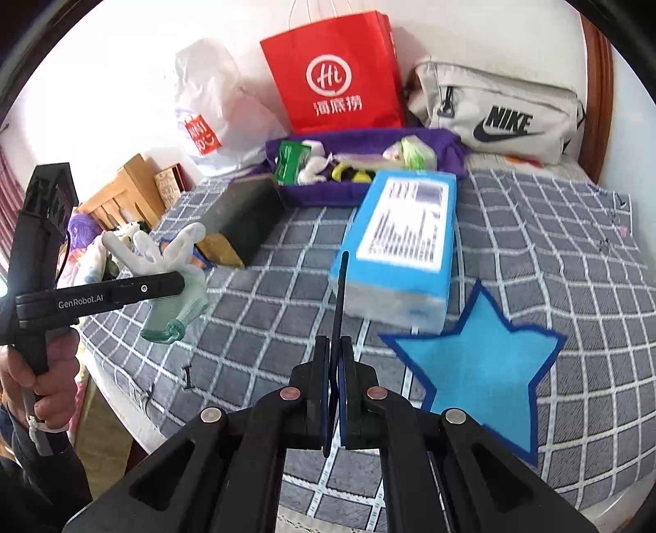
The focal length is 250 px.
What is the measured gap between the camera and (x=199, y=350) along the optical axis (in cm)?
23.6

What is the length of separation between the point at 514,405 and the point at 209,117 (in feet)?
1.997

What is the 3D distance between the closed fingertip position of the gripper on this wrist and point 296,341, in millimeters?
98

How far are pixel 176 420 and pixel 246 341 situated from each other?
0.116 m

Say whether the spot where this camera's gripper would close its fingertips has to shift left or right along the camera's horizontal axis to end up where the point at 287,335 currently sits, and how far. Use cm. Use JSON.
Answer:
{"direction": "left", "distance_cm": 4.3}

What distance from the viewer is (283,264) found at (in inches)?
11.27

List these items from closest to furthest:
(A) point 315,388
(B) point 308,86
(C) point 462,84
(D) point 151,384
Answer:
(A) point 315,388 < (D) point 151,384 < (C) point 462,84 < (B) point 308,86

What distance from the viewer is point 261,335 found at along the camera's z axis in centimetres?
23.2

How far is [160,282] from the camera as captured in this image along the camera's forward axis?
16.4 cm

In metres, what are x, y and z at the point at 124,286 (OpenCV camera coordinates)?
(-0.141, 0.005, 0.128)

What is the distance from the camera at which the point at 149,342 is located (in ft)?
0.859

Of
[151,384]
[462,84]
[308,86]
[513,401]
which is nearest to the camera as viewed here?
[513,401]

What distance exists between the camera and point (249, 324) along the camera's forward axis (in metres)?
0.243

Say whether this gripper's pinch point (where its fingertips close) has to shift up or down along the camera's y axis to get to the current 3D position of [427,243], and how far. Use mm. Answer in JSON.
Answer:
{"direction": "up", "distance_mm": 64}

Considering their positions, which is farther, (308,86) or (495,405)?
(308,86)

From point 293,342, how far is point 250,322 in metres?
0.055

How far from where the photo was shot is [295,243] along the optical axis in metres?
0.305

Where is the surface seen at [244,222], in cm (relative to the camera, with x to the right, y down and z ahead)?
(-10.5, -6.7, 28.1)

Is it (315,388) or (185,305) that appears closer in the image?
(315,388)

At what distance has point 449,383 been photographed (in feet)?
0.537

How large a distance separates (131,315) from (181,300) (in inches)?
8.91

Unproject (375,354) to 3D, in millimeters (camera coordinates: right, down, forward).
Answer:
(34, 60, 194)

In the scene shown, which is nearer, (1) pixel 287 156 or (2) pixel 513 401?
(2) pixel 513 401

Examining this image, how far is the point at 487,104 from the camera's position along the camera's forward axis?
29.0 centimetres

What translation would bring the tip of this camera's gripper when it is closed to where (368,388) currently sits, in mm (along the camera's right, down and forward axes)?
(11, 2, -46)

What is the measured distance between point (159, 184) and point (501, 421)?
1162 mm

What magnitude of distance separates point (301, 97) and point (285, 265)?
361 millimetres
